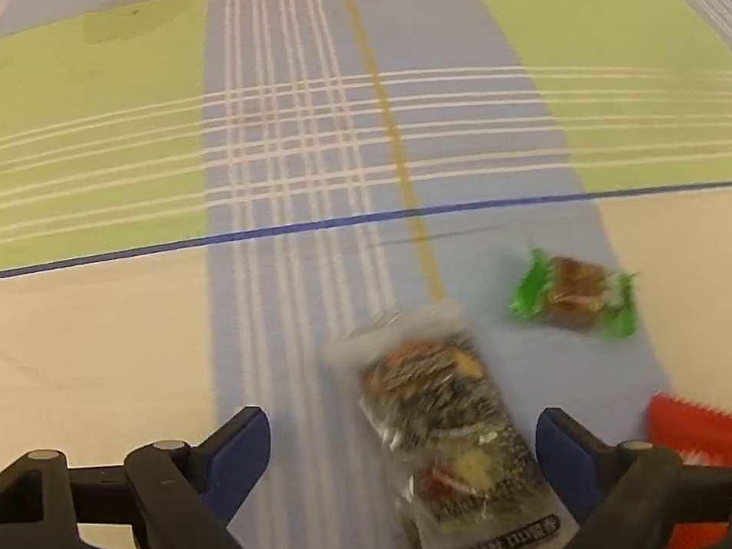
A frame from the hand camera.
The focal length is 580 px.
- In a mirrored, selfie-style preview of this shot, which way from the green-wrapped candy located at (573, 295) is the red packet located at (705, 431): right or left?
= left
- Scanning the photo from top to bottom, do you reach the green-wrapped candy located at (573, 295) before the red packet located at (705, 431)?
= yes
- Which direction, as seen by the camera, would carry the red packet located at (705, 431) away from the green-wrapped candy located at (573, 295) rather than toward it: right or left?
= right
